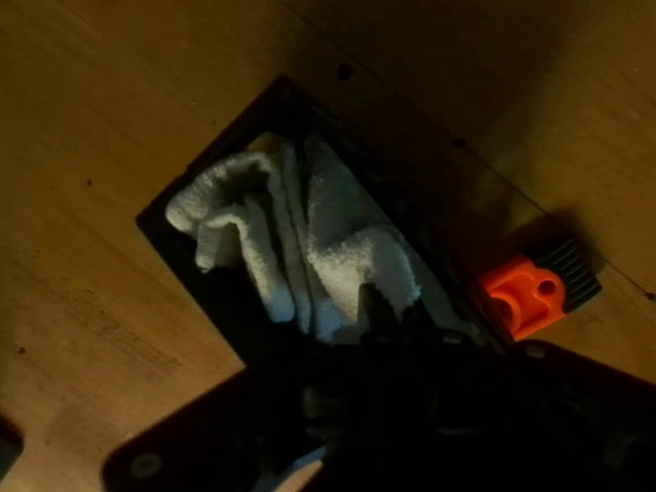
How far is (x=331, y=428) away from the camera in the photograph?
12.1 centimetres

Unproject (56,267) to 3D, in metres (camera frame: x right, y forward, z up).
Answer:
(-0.191, 0.341, -0.015)

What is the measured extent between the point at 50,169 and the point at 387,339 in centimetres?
29.2

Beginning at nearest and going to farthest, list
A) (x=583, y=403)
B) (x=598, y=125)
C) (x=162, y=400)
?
(x=583, y=403), (x=598, y=125), (x=162, y=400)

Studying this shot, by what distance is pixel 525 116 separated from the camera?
0.287 meters

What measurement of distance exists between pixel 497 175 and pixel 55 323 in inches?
12.38

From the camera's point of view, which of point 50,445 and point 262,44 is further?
point 50,445

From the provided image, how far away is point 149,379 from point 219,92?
20.7 centimetres

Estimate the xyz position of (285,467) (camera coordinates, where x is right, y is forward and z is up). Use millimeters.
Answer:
(-10, 112, -50)

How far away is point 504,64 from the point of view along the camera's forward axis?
0.281 metres

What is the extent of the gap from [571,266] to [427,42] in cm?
14.8

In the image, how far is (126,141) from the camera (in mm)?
315

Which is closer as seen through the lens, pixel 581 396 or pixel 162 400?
pixel 581 396

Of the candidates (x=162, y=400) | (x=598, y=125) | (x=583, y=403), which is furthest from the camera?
(x=162, y=400)

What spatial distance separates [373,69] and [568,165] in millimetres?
122

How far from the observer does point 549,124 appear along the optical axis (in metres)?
0.286

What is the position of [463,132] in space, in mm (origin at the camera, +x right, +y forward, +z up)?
(77, 292, 65)

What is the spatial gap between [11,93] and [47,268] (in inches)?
4.65

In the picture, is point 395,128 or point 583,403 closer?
point 583,403

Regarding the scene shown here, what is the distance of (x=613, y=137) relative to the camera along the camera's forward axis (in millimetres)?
285

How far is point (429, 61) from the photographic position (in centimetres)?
28.4

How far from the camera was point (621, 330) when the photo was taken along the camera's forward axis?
31.2 centimetres

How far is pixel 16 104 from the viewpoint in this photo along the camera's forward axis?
31.7 cm
